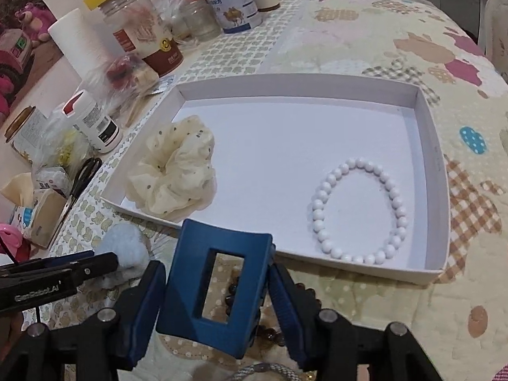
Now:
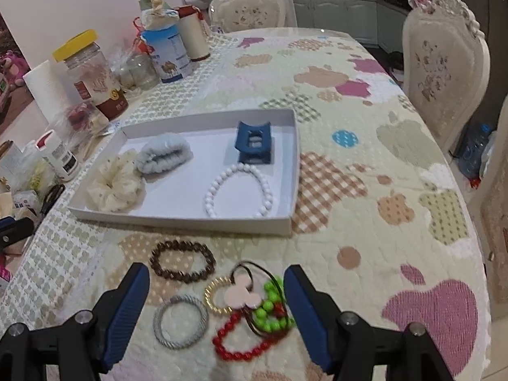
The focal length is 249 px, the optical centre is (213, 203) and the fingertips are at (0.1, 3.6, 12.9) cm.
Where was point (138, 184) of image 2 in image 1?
[205, 172]
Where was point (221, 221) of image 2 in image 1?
[347, 263]
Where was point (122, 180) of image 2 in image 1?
[180, 163]
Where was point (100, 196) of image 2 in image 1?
[148, 188]
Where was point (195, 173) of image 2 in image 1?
[291, 161]
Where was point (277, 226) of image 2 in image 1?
[422, 277]
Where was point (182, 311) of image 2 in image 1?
out of view
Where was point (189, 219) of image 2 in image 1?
[298, 255]
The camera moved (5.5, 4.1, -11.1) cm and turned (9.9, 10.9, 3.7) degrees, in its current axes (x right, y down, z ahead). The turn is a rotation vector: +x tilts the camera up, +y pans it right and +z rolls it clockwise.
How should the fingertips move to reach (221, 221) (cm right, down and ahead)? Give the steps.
Same point in image 1: (347, 263)
Lens distortion: too large to triangulate
Depth ≈ 25.6 cm
Right of the camera = (x - centre x) · depth / focal length = (221 - 213) · 25.6 / 249 = 0.8 cm
Down from the camera = (y - centre y) · depth / focal length = (221 - 203) · 25.6 / 249 = 1.9 cm
From the fingertips = (right, down, depth) - fingertips = (0.8, 1.9, 25.6) - (0.1, 3.6, 12.9) = (0.7, -1.7, 12.7) cm
Between the fingers? no
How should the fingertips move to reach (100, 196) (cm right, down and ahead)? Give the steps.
Same point in image 1: (148, 188)
Lens distortion: small
Without the rotation = (148, 188) rotated by (-9.9, -10.9, -3.7) degrees = (94, 238)
Disparity in y = 238 - 196 = 42 px
Pixels from centre = 238 - 203 = 35 px
Depth = (focal length · move down - pixels from centre · move ahead) / disparity = (249 · 4.1 - 35 · (-11.1)) / 42 = (1020.9 - (-388.5)) / 42 = 1409.4 / 42 = 33.6 cm
Right of the camera ≈ -16.5 cm
Down from the camera ≈ -1.0 cm
From the fingertips = (right, down, depth) - fingertips = (-16.5, -1.0, 33.6) - (0.1, 3.6, 12.9) = (-16.6, -4.6, 20.7) cm
Between the fingers? no
